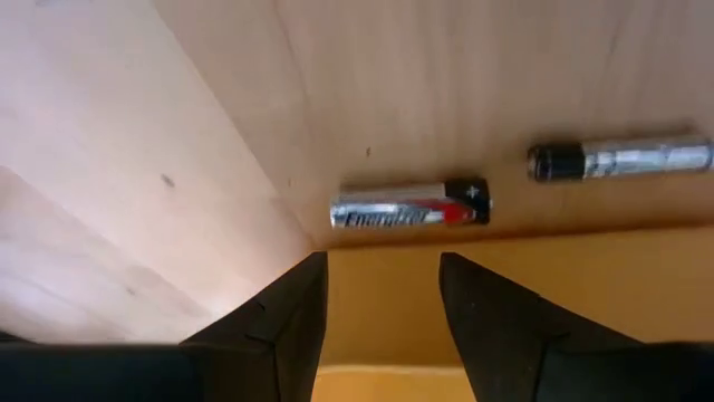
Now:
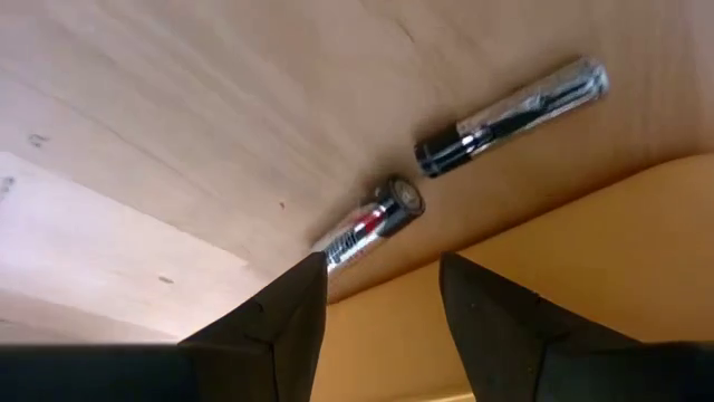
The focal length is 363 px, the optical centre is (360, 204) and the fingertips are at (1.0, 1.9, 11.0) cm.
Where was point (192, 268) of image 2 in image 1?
[211, 179]
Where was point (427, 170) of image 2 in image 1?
[543, 172]
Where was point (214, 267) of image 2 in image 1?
[240, 188]
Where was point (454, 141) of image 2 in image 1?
[577, 157]
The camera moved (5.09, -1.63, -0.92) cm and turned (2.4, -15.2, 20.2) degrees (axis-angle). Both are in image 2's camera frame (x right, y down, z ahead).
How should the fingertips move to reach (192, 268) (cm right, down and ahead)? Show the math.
Match in image 1: (211, 179)
Lens distortion: small
With the camera's turn undone = (211, 179) rotated by (-2.4, 15.2, -20.2) degrees = (316, 228)
Shift in x = 316 - 192 = 124 px
Pixels from centre = 316 - 360 = -44 px
Depth = (focal length * move right - pixels from centre * move ahead) / shift = (363 * 5.09 - (-44) * (-0.92)) / 124 = (1847.67 - 40.48) / 124 = 1807.19 / 124 = 14.6 cm
Right of the camera = (x - centre x) * depth / focal length = (192 - 360) * 14.6 / 363 = -6.8 cm
Down from the camera = (y - centre y) * depth / focal length = (268 - 204) * 14.6 / 363 = 2.6 cm
From the fingertips = (right, down, depth) - fingertips = (-6.8, 2.6, 14.6) - (1.0, 1.9, 11.0) = (-7.8, 0.7, 3.6) cm
Would closing now pinch that exact spot? no
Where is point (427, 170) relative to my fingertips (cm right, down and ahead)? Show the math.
Match in image 1: (543, 172)
Lens distortion: small
With the camera's turn undone = (543, 172) rotated by (-2.4, 15.2, -20.2) degrees = (656, 91)
Shift in x = 656 - 427 = 229 px
Pixels from centre = 656 - 360 = 296 px
Depth = (focal length * move right - pixels from centre * move ahead) / shift = (363 * 5.09 - 296 * (-0.92)) / 229 = (1847.67 - (-272.32)) / 229 = 2119.99 / 229 = 9.3 cm
Right of the camera = (x - centre x) * depth / focal length = (427 - 360) * 9.3 / 363 = 1.7 cm
Down from the camera = (y - centre y) * depth / focal length = (170 - 204) * 9.3 / 363 = -0.9 cm
From the fingertips = (right, down, depth) - fingertips = (1.7, -0.9, 9.3) - (1.0, 1.9, 11.0) = (0.7, -2.8, -1.7) cm
Would closing now pinch that exact spot? no
